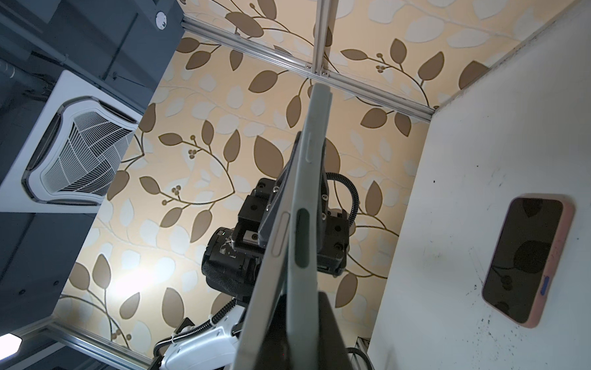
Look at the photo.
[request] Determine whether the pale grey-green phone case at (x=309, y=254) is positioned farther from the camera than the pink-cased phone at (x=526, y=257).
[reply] no
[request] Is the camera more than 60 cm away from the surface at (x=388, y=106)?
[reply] yes
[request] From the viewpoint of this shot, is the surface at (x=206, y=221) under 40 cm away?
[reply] no
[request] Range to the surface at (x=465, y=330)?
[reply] 33.9 cm or so.
